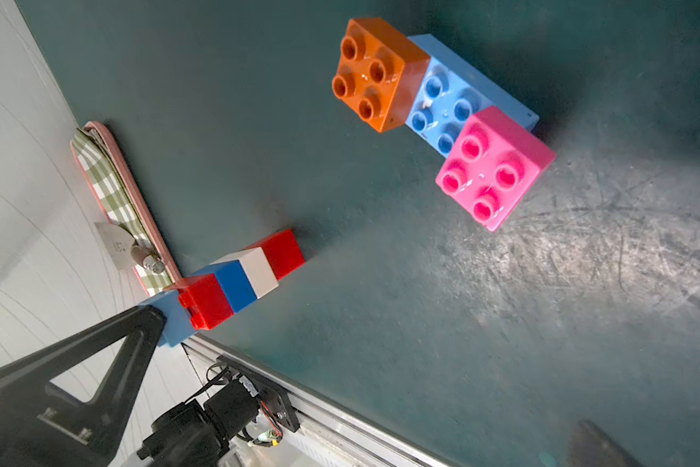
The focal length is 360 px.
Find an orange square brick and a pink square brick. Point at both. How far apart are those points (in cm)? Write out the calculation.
Orange square brick: pixel (384, 63), depth ≈ 14.5 cm
Pink square brick: pixel (495, 163), depth ≈ 13.5 cm
Difference in the image plane ≈ 5.7 cm
Depth difference = 14.5 - 13.5 = 1.0 cm
Total distance = √(difference in the image plane² + depth difference²) = √(5.7² + 1.0²) = 5.8 cm
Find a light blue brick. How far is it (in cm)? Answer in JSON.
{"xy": [459, 92], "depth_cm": 15.3}
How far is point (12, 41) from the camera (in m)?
0.56
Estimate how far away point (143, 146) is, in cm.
45.6
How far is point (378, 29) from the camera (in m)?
0.15
